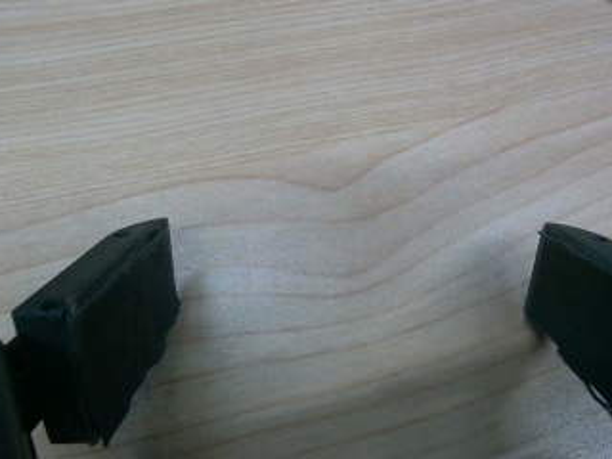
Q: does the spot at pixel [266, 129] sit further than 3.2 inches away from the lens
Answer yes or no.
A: Yes
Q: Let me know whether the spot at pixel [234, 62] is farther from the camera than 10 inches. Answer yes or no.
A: No
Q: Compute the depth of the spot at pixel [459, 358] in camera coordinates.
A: Approximately 3.5 inches.
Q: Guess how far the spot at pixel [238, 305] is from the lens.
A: Somewhere near 3.7 inches.
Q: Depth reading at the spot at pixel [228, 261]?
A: 3.9 inches or so.
